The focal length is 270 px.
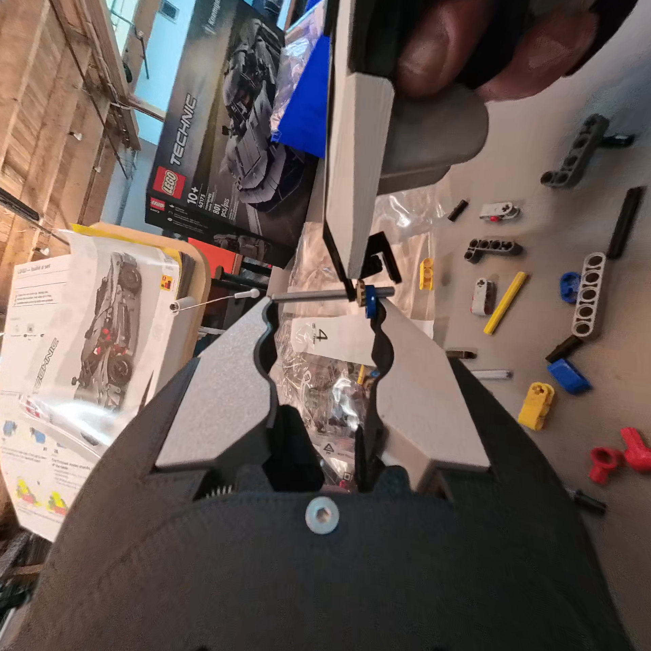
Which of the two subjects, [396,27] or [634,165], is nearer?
[396,27]

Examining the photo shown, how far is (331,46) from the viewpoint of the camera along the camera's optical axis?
127mm

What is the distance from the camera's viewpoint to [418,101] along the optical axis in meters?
0.097

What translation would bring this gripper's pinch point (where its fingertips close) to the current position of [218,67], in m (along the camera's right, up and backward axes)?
(-0.180, 0.417, -0.306)

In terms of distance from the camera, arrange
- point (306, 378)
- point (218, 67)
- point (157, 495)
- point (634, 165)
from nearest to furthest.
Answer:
point (157, 495) → point (634, 165) → point (306, 378) → point (218, 67)

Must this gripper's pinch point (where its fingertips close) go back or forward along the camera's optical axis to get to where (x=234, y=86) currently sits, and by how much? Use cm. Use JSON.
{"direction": "forward", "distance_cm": 31.9}

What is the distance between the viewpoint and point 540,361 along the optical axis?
0.467ft

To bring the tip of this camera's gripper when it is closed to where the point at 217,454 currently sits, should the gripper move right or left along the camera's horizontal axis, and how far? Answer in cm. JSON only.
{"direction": "left", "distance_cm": 2.5}

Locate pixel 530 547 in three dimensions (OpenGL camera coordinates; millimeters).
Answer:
(36, -39, -49)

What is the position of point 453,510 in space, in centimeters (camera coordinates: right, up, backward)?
(2.3, -3.4, -5.0)

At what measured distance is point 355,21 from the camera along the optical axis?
7.6cm

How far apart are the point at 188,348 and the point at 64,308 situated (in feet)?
0.649

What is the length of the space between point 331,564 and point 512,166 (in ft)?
0.762

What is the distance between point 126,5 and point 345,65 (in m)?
8.423

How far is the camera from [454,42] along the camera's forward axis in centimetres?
8.3

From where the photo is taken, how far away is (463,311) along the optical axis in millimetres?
188

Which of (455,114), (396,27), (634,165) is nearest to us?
(396,27)

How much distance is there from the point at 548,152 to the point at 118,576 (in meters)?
0.247

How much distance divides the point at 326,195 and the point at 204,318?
1366mm

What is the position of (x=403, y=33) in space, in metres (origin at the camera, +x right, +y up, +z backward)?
(0.024, 0.090, -0.085)

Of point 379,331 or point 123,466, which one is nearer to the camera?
point 123,466

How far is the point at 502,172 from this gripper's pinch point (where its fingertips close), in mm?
153

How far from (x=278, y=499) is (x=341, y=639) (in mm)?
21

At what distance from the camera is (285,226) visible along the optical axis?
1.734 ft

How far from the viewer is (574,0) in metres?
0.099

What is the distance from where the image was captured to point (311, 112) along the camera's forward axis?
40.4cm

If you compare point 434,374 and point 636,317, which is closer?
point 434,374
